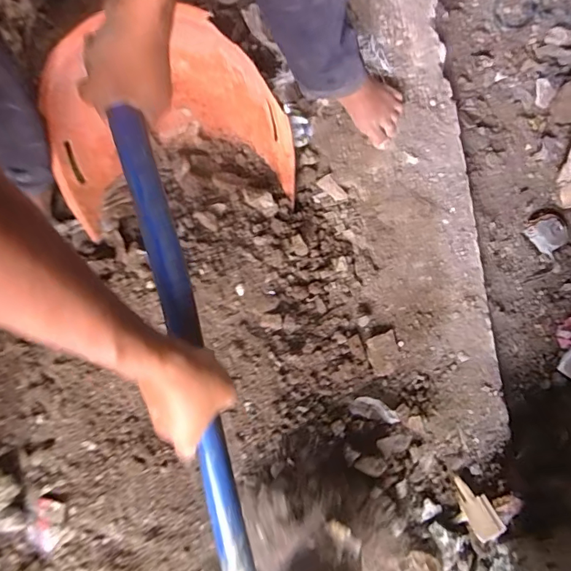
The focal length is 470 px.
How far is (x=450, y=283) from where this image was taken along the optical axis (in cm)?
79.4

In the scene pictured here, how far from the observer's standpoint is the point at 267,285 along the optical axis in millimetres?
826

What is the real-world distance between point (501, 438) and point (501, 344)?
0.164 metres

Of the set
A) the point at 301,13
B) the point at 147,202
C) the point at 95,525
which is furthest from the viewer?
the point at 95,525

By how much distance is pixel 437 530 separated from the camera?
683mm

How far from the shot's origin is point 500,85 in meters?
0.949

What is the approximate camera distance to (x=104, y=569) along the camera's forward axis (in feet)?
2.450

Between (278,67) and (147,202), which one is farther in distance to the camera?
(278,67)

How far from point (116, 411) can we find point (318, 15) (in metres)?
0.706

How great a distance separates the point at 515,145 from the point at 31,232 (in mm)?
886

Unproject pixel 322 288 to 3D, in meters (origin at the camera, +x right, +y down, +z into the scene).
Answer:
(0.067, 0.005, 0.845)

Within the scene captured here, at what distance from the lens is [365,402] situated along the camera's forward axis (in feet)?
2.503

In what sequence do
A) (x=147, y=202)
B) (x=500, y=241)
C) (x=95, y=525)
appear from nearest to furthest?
(x=147, y=202) → (x=95, y=525) → (x=500, y=241)

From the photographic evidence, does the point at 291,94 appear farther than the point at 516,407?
Yes

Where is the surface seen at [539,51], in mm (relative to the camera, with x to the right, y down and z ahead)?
(518, -476, 948)

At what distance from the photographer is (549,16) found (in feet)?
3.209

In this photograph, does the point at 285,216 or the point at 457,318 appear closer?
the point at 457,318

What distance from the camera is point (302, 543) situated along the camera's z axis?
62.7 cm

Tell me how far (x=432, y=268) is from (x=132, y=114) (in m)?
0.563

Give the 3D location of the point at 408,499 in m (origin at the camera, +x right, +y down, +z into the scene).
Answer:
(0.190, 0.330, 0.718)

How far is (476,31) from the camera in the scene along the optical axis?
3.185ft

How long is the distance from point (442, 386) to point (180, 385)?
492 mm

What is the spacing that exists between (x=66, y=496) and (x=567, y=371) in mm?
884
